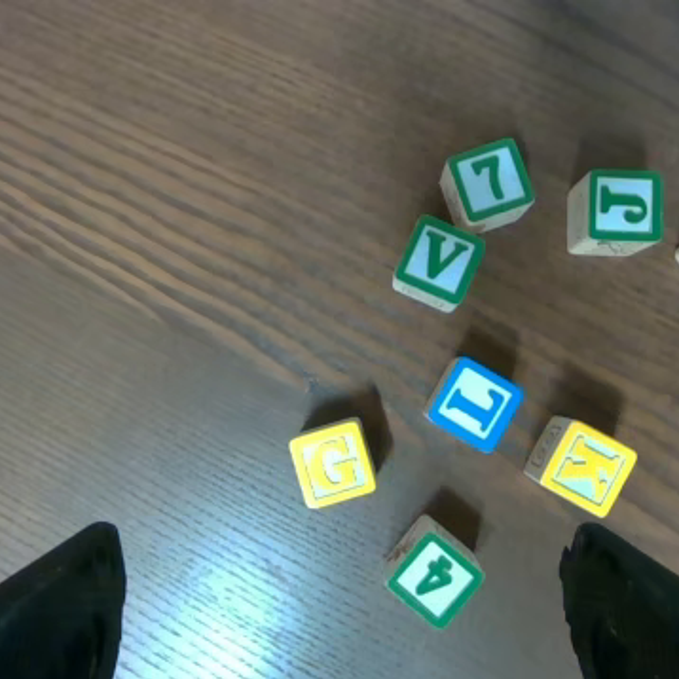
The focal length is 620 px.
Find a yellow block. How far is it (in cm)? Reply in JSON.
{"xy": [330, 458], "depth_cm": 25.5}
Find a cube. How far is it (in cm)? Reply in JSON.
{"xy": [482, 181], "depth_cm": 25.8}
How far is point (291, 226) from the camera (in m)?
0.293
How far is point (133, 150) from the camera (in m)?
0.300
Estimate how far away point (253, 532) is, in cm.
28.6
